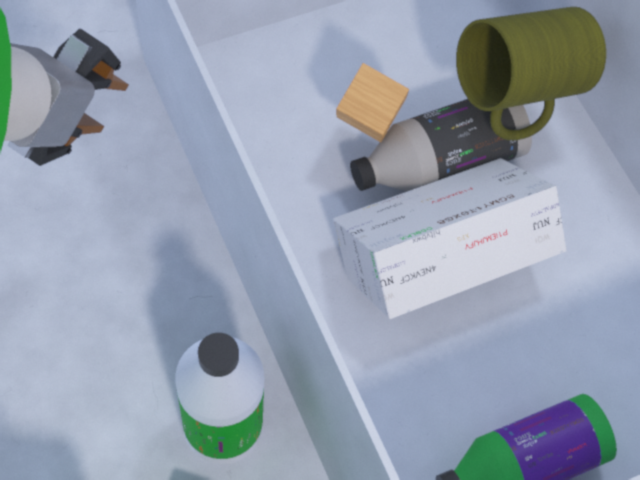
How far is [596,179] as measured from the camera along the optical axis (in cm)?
109.7

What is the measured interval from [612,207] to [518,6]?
254 millimetres

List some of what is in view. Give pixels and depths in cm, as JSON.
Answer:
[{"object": "bottle", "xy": [439, 147], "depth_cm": 102.5}, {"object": "box", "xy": [450, 236], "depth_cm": 93.7}]

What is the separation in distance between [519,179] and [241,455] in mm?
342

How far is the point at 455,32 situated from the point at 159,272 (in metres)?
0.408

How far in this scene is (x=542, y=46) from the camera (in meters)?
0.966

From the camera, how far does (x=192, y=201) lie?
1063 mm

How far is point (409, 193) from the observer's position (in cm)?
101.8

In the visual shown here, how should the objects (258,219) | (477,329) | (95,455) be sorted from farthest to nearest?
1. (477,329)
2. (95,455)
3. (258,219)

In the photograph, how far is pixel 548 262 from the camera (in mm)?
1051

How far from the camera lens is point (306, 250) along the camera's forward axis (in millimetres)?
1042

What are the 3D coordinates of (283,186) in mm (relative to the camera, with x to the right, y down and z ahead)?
(-35, -52, 1073)

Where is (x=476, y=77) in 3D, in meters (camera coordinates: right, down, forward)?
(0.144, -0.150, 1.026)

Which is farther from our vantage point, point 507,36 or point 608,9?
point 608,9

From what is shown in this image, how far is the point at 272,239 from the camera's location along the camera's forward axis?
0.824m

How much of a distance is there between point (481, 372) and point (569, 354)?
0.084m

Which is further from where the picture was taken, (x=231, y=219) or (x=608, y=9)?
(x=608, y=9)

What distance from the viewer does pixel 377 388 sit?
0.984 m
